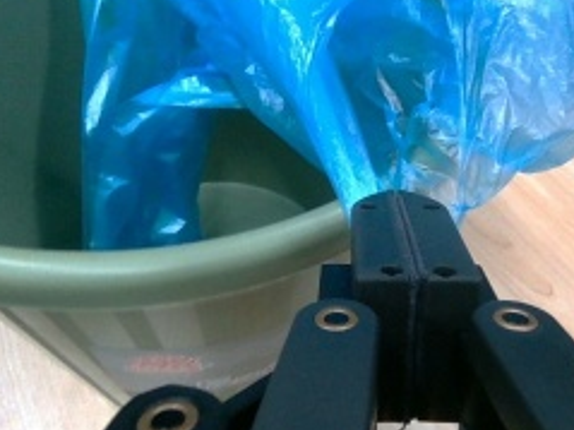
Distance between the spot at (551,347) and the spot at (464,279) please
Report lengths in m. 0.016 m
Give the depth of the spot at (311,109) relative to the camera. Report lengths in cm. 14.1 cm
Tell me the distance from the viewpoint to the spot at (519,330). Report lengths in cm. 6.6 cm
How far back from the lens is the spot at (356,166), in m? 0.131 m
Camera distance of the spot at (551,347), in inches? 2.4 in
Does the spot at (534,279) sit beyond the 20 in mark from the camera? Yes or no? no
